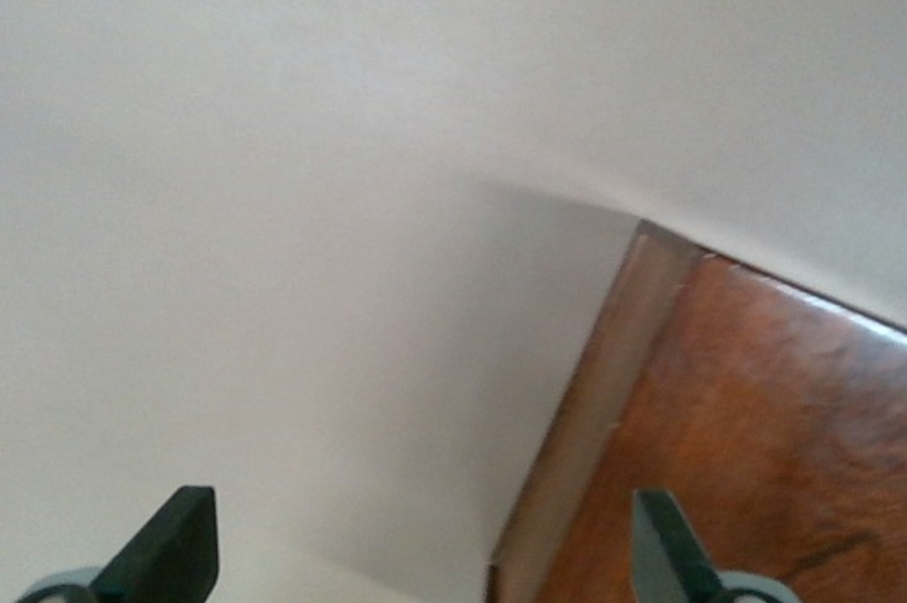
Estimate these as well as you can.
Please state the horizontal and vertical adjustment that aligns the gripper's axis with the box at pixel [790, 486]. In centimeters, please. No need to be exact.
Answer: 19 to the right, 9 down
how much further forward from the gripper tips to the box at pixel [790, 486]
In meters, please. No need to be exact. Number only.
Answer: 0.23
